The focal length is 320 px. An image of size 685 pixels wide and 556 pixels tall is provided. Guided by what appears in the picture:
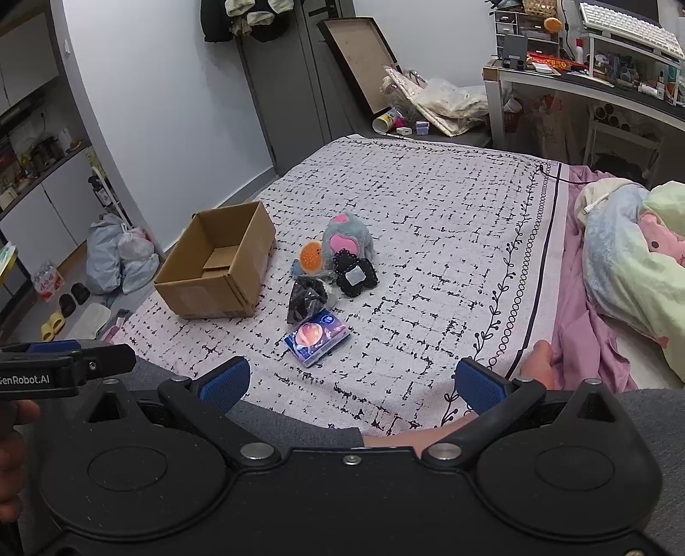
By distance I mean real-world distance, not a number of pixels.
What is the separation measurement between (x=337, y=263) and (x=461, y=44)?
1.057 m

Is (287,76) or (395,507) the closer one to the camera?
(395,507)

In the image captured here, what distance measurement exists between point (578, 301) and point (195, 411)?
0.420 metres

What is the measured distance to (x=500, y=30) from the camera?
687mm

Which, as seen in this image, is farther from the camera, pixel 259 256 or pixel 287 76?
pixel 287 76

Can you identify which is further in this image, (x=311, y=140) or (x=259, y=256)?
(x=311, y=140)

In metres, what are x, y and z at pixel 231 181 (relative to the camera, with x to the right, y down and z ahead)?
(-0.679, -0.574, 1.655)

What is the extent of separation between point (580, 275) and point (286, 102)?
1636 millimetres

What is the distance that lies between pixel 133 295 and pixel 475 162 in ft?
5.043

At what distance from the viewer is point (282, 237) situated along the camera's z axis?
60.9cm

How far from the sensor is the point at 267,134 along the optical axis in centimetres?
173.9

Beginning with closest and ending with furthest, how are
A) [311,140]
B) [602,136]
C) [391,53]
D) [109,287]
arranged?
[602,136]
[391,53]
[109,287]
[311,140]

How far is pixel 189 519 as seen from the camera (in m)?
0.034

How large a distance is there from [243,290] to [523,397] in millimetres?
420

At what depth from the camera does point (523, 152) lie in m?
0.911

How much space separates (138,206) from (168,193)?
0.174m

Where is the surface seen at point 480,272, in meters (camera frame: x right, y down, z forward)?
(0.182, -0.014, 0.429)

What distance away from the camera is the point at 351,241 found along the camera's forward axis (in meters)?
0.441

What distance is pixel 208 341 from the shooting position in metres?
0.457

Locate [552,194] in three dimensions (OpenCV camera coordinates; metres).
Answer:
(0.404, -0.178, 0.538)

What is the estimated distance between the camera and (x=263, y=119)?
166.2cm

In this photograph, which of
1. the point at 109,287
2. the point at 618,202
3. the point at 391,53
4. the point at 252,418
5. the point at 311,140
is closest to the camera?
the point at 252,418

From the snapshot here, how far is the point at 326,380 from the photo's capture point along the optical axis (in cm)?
35.5
